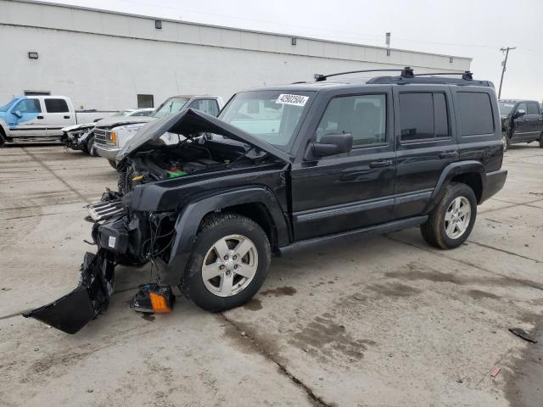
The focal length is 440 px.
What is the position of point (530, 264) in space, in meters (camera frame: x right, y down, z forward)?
(2.81, 0.66, 4.80)

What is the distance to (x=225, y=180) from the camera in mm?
3406

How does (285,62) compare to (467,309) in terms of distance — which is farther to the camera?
(285,62)

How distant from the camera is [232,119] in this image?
15.4ft

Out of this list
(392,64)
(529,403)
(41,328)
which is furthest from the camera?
(392,64)

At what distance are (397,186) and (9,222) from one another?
5.10m

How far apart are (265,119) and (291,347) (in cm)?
216

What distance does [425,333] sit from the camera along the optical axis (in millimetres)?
3279

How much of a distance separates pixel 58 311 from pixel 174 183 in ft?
3.80

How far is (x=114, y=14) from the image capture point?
67.8ft

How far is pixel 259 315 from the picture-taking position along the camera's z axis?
3.50 m

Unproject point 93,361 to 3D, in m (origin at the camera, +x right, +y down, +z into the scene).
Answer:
(-1.15, 1.02, 2.87)

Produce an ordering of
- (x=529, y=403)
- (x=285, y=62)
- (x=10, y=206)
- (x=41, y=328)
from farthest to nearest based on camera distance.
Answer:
(x=285, y=62), (x=10, y=206), (x=41, y=328), (x=529, y=403)

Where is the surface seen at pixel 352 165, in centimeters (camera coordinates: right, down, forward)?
(74, -34, 403)

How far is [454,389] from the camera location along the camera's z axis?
265 centimetres

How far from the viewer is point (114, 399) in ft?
8.23

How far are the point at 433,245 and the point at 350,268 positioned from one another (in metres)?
1.26

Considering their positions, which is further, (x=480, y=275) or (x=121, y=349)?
(x=480, y=275)

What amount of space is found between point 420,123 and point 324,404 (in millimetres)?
3081

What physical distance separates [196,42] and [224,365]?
2271 centimetres

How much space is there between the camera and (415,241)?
5.48m

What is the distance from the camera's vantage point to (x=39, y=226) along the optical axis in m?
5.86

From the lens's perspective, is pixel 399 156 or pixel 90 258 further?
pixel 399 156
